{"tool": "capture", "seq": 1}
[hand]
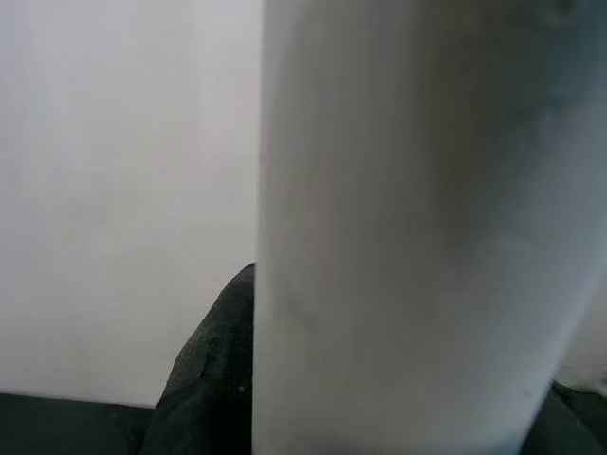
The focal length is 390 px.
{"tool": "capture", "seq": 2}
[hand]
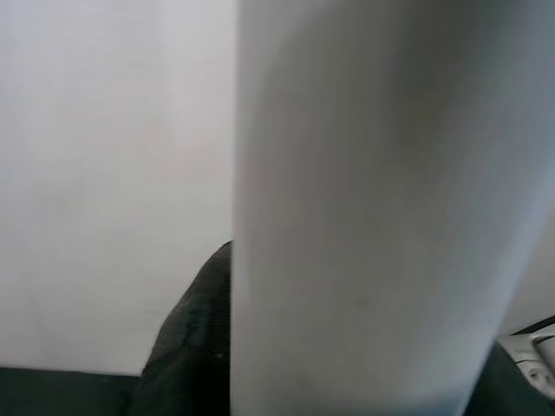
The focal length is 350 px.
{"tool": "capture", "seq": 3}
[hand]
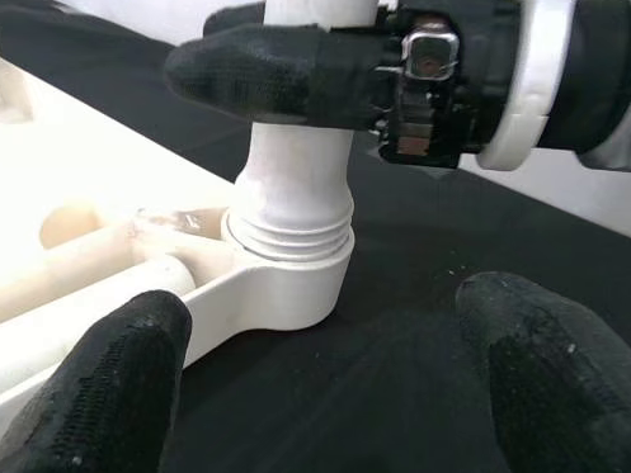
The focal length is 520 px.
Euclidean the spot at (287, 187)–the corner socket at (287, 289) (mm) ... 43
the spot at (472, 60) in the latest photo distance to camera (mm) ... 136
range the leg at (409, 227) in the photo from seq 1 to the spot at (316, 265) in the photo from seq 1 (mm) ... 15
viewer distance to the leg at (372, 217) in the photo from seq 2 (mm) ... 60
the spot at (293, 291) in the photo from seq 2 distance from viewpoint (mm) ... 67
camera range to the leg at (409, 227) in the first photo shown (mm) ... 58
